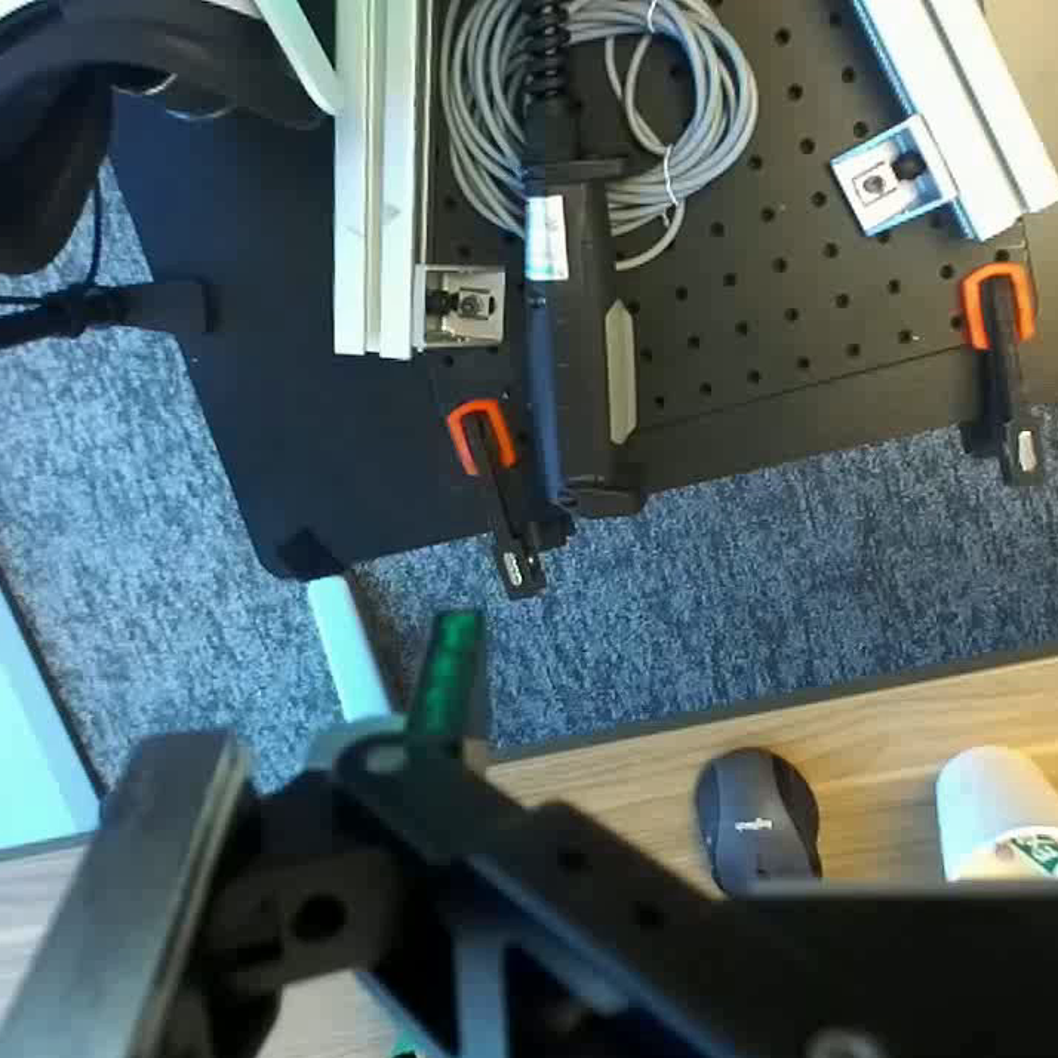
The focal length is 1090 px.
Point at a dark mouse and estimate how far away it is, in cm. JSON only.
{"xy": [753, 790], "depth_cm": 61.9}
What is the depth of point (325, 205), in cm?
56.8
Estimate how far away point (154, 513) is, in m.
1.50
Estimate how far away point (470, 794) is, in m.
0.11
